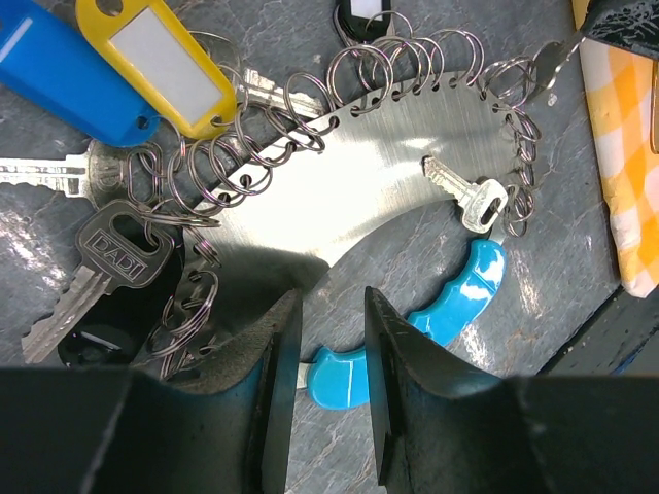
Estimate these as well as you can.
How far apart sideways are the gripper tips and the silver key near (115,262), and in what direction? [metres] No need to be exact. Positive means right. -0.07
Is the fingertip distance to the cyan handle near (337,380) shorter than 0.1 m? Yes.
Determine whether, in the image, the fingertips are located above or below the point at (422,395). Above.
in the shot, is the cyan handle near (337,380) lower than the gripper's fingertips Yes.
